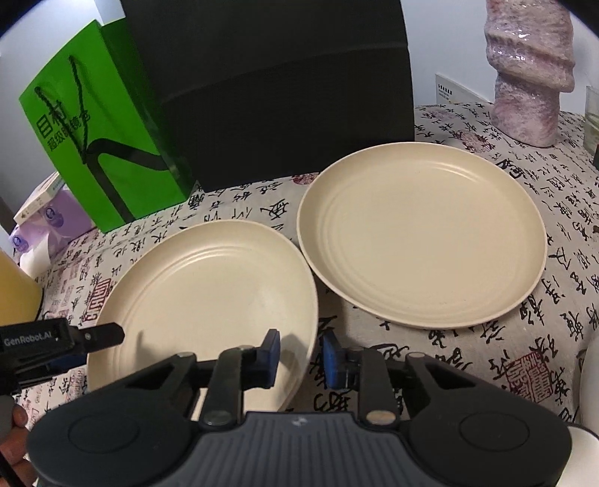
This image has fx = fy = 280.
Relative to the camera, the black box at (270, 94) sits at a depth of 23cm.
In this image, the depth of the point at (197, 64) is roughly 21cm.
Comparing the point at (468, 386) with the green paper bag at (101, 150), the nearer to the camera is the point at (468, 386).
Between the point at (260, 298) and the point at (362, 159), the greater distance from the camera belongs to the point at (362, 159).
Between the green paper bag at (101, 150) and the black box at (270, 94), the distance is 23cm.
